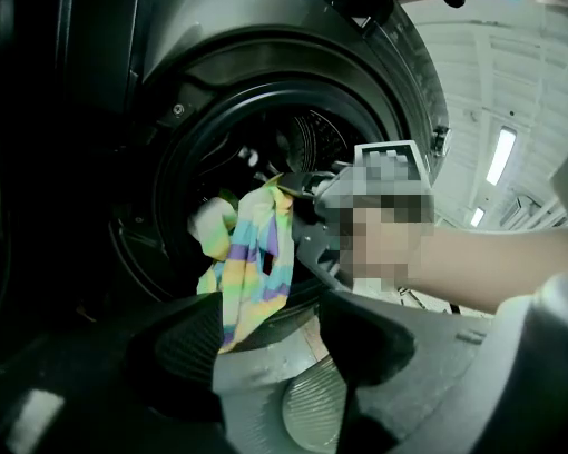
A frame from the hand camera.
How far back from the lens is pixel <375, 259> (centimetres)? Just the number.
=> 15.1
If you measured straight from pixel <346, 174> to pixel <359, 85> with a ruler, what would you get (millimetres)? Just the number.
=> 118
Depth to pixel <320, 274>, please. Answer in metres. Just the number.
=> 0.162
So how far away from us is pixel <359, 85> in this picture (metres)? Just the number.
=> 0.150
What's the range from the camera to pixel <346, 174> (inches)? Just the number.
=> 6.1
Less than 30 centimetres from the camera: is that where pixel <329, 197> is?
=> Yes.
